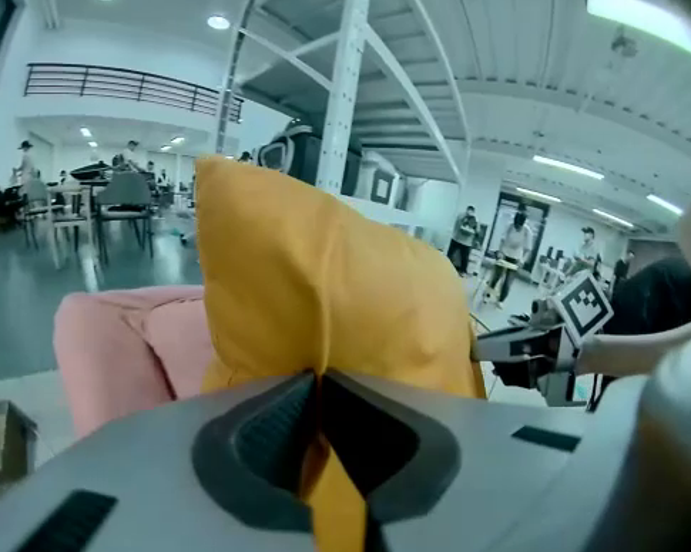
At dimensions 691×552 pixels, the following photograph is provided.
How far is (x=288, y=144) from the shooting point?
52.2 cm

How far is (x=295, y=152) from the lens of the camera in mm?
530

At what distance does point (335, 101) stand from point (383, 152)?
1215 millimetres

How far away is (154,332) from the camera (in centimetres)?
23.0

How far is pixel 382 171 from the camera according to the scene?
0.901 meters

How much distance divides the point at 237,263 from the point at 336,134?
1.235 feet

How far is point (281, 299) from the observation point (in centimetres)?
10.5

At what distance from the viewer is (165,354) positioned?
234mm

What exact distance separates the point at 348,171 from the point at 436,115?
1.328 m

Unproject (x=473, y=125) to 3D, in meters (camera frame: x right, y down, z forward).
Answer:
(2.300, -2.537, 3.030)

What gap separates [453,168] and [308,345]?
164.4 centimetres

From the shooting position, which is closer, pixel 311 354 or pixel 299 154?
pixel 311 354

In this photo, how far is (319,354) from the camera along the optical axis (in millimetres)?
107

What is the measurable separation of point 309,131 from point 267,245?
1.851ft

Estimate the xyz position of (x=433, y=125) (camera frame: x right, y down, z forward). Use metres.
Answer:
(0.395, -0.631, 0.783)

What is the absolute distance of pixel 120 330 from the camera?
18.8 centimetres

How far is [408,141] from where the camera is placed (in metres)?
1.052

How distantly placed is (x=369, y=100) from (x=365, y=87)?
97 mm

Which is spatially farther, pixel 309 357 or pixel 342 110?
pixel 342 110

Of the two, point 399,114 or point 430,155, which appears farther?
point 430,155

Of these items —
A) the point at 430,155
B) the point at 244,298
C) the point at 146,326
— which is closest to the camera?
the point at 244,298

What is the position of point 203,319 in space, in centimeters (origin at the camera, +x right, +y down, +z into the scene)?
(-21.4, 6.9, 28.1)

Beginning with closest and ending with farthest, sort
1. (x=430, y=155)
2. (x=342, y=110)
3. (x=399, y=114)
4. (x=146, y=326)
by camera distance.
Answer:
(x=146, y=326) → (x=342, y=110) → (x=399, y=114) → (x=430, y=155)
